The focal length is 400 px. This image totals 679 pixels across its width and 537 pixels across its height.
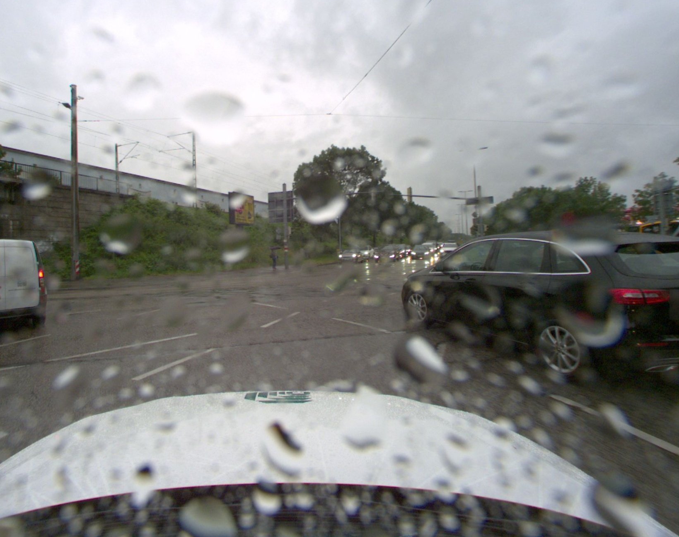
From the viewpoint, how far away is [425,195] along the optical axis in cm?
3469

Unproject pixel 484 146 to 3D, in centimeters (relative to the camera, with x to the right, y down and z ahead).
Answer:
(1296, -1121, 3923)

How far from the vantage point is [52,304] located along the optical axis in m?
6.92

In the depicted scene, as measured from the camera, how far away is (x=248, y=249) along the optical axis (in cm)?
3308

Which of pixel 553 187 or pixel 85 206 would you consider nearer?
pixel 85 206

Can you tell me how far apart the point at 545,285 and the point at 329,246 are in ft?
171

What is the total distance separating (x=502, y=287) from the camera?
17.8 ft

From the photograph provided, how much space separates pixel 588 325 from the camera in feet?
14.4

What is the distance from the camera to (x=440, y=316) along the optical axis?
6.65 m

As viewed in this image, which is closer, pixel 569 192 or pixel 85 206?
pixel 85 206

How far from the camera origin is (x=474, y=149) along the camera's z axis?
3949cm

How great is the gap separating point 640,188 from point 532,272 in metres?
53.2

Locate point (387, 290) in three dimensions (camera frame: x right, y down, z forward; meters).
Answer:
(1.21, 0.60, 11.66)

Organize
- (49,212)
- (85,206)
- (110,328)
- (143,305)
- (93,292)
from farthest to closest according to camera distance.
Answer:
(85,206) > (49,212) > (93,292) > (143,305) > (110,328)

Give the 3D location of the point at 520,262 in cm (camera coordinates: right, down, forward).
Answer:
(225, -10, 563)

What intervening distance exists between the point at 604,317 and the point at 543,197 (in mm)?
56397

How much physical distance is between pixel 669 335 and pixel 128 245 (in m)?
27.8

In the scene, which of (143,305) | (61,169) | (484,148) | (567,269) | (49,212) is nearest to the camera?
(567,269)

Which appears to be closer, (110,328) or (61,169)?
(110,328)

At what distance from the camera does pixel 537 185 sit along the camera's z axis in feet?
216

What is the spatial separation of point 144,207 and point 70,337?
26.7m

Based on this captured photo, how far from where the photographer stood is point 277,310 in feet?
28.7

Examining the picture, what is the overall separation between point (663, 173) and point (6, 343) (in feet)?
192
